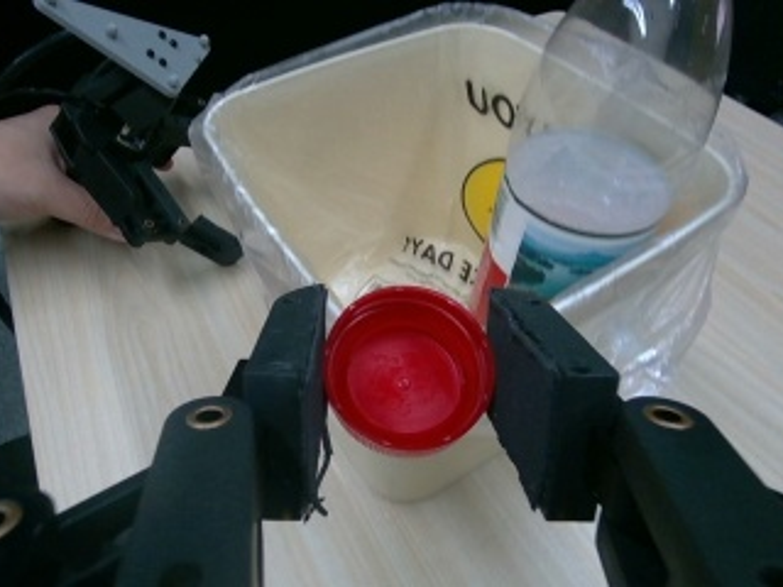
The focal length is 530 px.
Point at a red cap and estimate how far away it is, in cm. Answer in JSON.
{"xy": [409, 370], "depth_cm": 9.2}
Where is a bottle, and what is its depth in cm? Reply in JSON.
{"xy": [622, 91], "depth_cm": 15.7}
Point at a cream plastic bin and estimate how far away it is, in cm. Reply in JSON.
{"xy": [348, 143], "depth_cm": 27.2}
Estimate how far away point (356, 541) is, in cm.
24.6
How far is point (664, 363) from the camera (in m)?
0.188
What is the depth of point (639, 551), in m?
0.064
